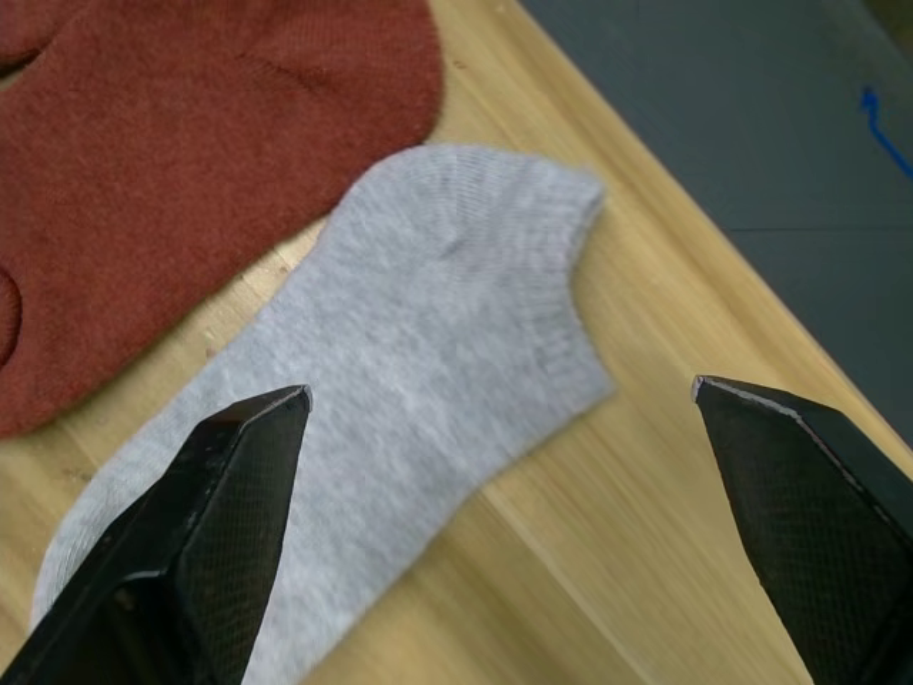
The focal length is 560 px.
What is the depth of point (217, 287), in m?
0.161
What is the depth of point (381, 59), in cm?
16.3
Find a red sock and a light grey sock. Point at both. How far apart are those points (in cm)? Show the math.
Red sock: at (179, 134), depth ~ 16.1 cm
Light grey sock: at (425, 320), depth ~ 16.0 cm
Difference across the image ~ 9.1 cm
Depth difference = 16.1 - 16.0 = 0.1 cm
Distance = sqrt(difference across the image**2 + depth difference**2) = sqrt(9.1**2 + 0.1**2) = 9.1 cm
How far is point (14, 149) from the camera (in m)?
0.157
